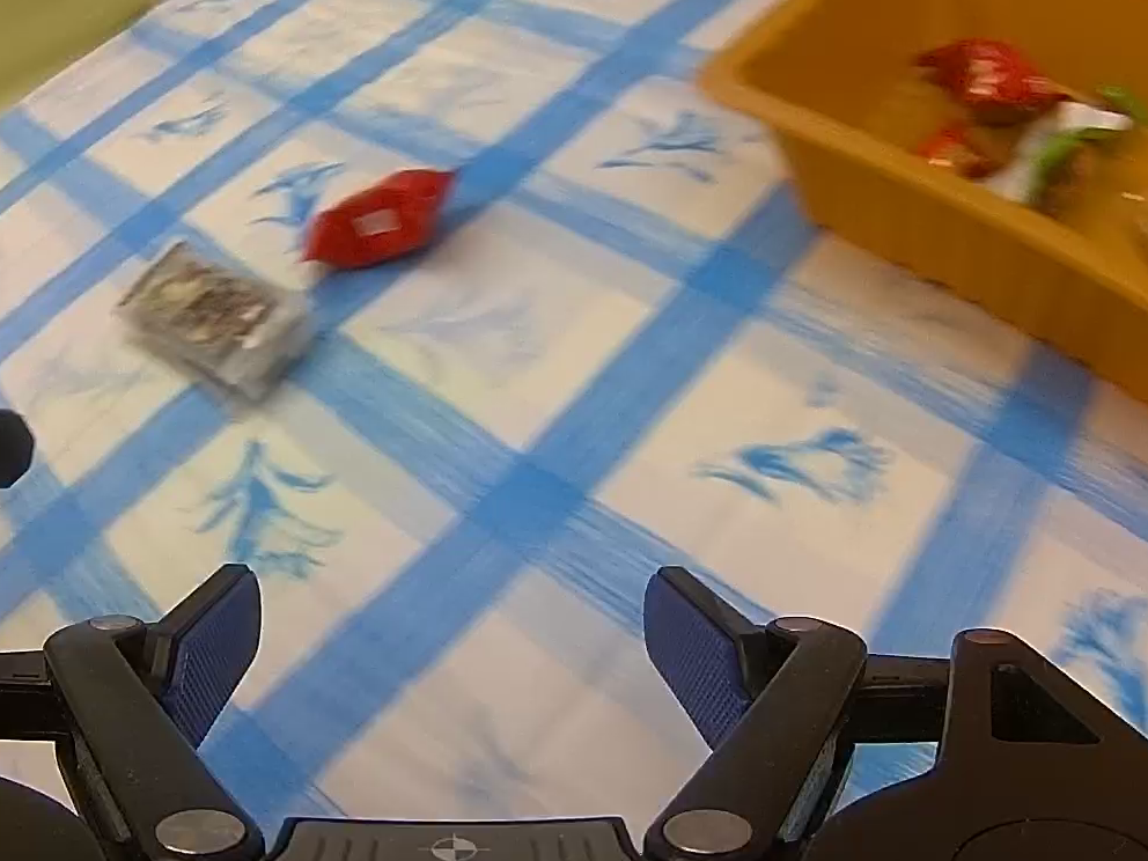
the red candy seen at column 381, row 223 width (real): 2.8cm
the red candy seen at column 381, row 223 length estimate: 5.7cm
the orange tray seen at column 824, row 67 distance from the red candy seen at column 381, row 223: 18.1cm
